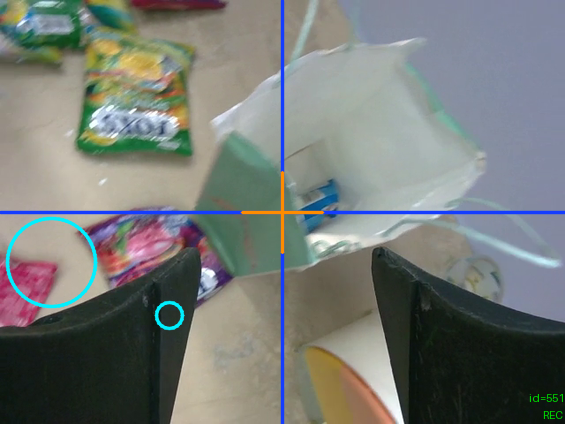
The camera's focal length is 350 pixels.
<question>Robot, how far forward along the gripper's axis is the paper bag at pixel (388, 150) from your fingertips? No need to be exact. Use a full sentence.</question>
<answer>Along where the gripper points, the separation between its tips and the paper bag at pixel (388, 150) is 23 cm.</answer>
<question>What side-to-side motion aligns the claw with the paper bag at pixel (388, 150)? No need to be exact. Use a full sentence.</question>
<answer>The TCP must translate sideways to align with the paper bag at pixel (388, 150), by 12 cm right.</answer>
